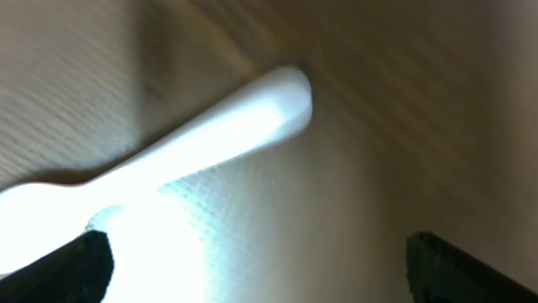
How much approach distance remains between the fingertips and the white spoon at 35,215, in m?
0.048 metres more.
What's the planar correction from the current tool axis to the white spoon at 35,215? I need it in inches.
The gripper should go 3.8 inches left and 1.2 inches down.
